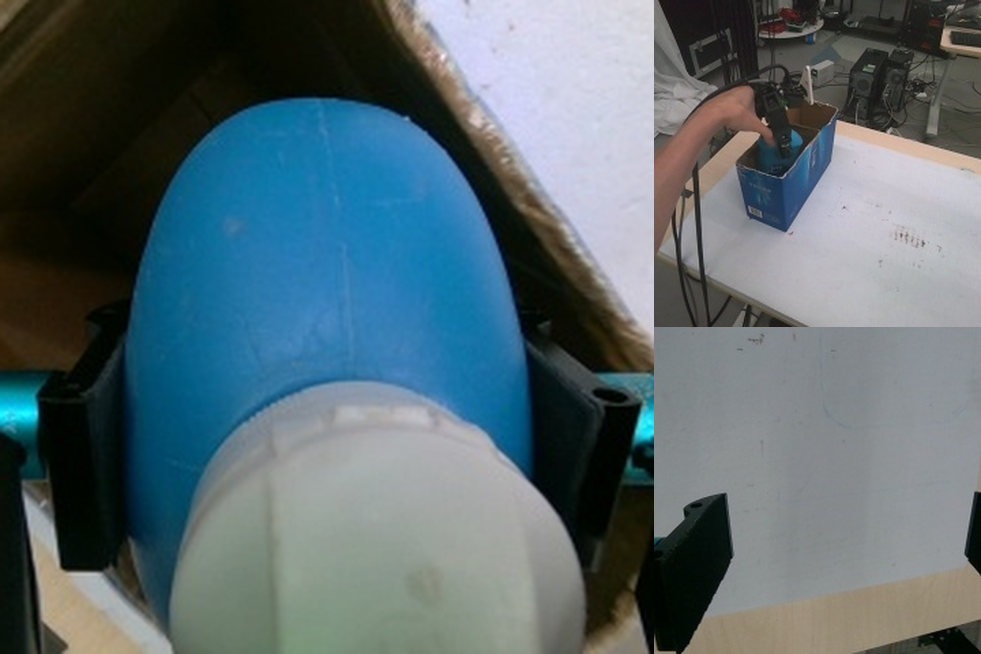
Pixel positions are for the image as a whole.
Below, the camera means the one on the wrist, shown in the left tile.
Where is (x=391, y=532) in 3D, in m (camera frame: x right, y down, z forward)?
(0.006, 0.019, 0.054)

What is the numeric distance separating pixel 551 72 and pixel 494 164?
0.621ft

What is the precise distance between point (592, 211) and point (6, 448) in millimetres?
259

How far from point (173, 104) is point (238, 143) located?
0.551 ft

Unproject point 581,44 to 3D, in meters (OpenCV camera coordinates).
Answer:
(0.104, -0.116, 0.255)

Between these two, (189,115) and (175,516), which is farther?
(189,115)

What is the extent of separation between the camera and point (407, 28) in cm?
9.2

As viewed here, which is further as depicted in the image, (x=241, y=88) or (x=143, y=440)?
(x=241, y=88)

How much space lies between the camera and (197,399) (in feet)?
0.261

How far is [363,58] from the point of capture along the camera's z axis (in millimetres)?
93

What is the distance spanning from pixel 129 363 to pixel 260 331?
2.4cm

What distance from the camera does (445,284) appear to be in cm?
8.6

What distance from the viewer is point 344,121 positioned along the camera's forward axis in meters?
0.093

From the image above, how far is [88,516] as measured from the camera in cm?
7.9

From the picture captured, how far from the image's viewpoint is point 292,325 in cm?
7.9

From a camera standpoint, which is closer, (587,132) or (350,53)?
(350,53)

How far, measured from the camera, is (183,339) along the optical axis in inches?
3.24
